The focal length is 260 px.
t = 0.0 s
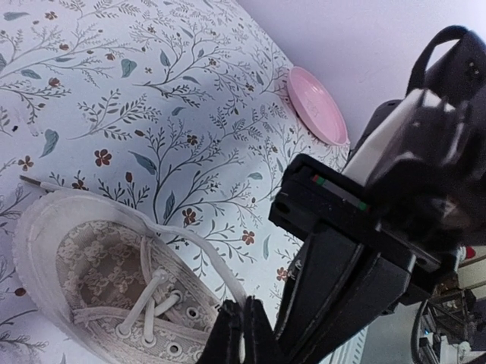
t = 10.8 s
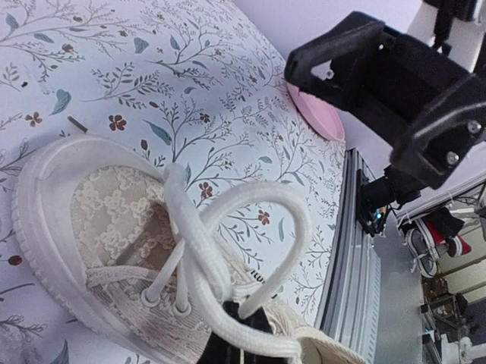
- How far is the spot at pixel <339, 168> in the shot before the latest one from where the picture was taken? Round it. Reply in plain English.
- Approximately 20 inches.
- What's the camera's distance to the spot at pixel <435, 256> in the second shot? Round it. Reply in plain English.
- Depth: 26 inches.
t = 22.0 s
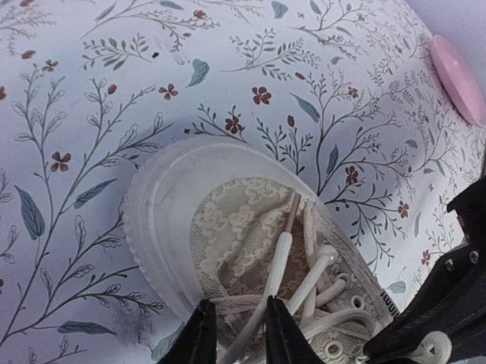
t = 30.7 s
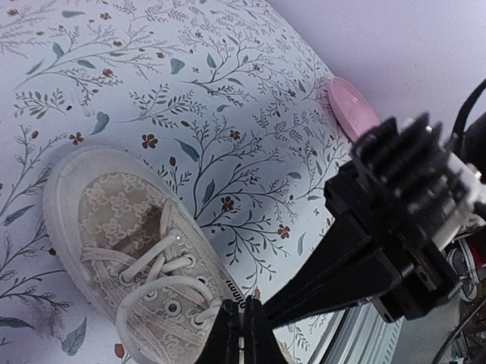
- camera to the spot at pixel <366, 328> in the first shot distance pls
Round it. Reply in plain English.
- Approximately 14 inches.
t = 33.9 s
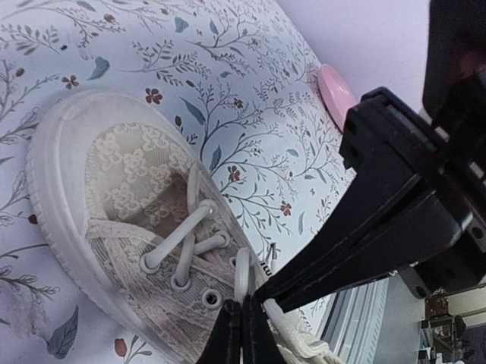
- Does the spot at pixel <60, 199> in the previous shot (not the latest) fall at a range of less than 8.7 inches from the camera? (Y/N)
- Y.
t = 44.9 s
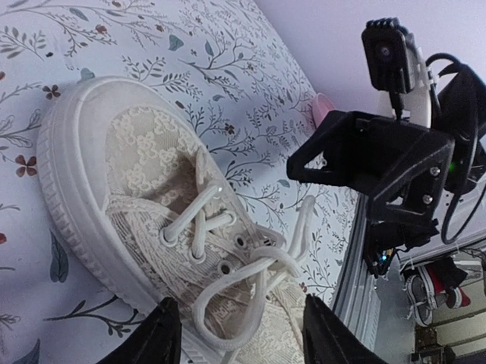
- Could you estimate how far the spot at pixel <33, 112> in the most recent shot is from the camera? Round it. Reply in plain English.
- The camera is 5 inches from the spot at pixel <33, 112> in the most recent shot.
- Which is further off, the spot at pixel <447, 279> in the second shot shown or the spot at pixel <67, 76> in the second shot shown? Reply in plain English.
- The spot at pixel <447, 279> in the second shot shown is further away.
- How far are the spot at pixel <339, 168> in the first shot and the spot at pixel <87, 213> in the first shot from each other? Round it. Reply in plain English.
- Estimated: 19 inches.
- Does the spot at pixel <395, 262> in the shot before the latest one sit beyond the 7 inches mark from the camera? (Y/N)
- N.
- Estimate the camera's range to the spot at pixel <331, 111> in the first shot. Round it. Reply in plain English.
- 23 inches or so.
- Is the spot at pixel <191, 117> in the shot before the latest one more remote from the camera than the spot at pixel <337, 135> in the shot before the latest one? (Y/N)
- N.
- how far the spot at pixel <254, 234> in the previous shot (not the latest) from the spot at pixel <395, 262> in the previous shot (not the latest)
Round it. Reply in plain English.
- Roughly 6 inches in a straight line.
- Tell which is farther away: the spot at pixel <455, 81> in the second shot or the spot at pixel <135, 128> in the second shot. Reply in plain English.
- The spot at pixel <135, 128> in the second shot, I'd say.
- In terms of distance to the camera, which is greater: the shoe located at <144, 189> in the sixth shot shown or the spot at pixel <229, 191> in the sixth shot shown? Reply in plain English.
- The spot at pixel <229, 191> in the sixth shot shown sits farther back.
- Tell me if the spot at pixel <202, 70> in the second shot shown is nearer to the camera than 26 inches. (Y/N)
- Y.
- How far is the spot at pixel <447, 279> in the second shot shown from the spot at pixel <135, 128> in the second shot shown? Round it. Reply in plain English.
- Approximately 204 inches.
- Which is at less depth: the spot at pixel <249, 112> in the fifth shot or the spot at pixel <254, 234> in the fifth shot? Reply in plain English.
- The spot at pixel <254, 234> in the fifth shot, by the look of it.
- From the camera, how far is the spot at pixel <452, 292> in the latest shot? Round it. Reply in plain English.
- Somewhere near 22 inches.
